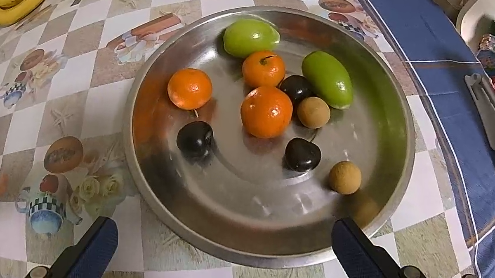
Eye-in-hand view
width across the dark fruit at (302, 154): 2.7 centimeters
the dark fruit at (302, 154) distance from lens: 17.2 centimeters
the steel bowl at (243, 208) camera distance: 18.2 centimeters
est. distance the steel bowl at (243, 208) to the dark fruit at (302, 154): 5.8 centimeters
